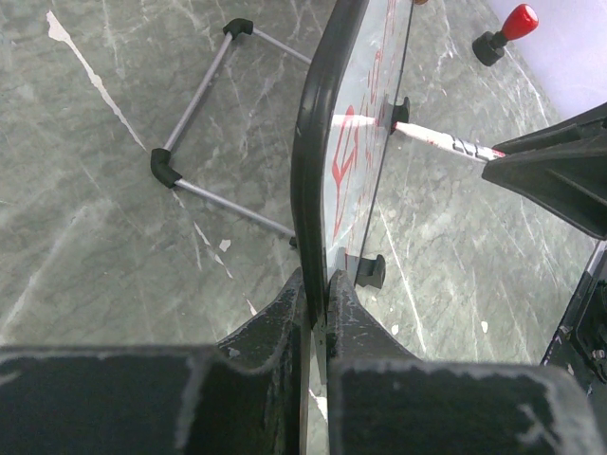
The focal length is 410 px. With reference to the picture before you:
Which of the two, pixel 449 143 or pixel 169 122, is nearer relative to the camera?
pixel 449 143

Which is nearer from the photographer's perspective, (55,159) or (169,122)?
(55,159)

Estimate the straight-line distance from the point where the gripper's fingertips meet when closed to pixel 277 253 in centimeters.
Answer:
13.3

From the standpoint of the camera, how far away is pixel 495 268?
390mm

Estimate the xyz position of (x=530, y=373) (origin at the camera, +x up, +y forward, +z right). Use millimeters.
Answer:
(-12, 32, 19)

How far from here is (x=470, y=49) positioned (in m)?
0.52

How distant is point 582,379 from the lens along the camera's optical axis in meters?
0.39

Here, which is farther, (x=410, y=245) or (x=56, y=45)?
(x=410, y=245)

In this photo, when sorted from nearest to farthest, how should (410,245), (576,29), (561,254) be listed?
(410,245) → (561,254) → (576,29)

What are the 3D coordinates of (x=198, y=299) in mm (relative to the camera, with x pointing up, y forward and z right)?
(-42, 244, -60)

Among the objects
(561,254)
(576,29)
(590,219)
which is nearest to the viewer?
(590,219)

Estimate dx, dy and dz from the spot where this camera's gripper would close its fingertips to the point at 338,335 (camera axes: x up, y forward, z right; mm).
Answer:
(-4, -63, 0)

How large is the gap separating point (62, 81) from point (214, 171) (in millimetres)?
99

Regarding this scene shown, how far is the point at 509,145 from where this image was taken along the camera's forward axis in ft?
0.80

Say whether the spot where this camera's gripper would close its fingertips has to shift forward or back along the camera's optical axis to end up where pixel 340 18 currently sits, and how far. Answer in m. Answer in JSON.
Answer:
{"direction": "back", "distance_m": 0.069}

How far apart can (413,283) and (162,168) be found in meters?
0.21

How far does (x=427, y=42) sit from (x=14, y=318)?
1.550 ft

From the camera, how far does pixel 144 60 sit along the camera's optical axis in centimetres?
28.2

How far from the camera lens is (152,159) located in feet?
0.85

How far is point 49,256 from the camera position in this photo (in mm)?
217

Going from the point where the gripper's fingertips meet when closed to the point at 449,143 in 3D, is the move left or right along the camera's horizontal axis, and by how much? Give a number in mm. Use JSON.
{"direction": "right", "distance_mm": 83}

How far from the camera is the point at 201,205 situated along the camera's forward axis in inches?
10.46

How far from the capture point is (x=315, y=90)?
7.5 cm

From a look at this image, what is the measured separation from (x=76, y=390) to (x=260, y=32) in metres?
0.35

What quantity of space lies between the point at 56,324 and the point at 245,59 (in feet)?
0.74

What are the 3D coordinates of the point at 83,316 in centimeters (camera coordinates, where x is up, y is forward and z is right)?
(-4.5, 21.5, -11.0)

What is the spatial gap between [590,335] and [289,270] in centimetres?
36.5
